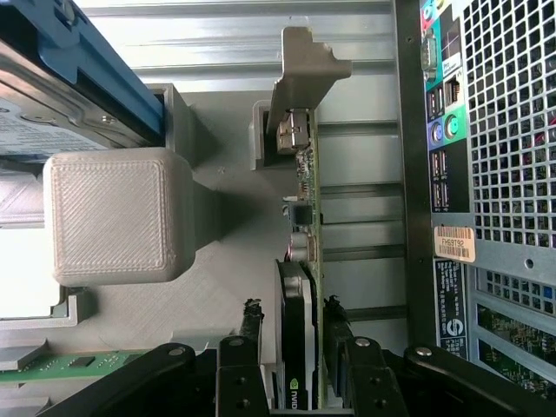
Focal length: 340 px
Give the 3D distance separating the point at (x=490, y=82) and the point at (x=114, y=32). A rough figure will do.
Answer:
roughly 215 mm
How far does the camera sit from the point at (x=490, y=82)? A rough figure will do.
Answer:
I'd estimate 148 mm.
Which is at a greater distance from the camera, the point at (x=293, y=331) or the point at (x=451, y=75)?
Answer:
The point at (x=451, y=75) is deeper.
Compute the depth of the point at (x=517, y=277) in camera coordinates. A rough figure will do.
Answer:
About 138 mm.
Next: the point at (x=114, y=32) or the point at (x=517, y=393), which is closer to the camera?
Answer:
The point at (x=517, y=393), by the look of it.
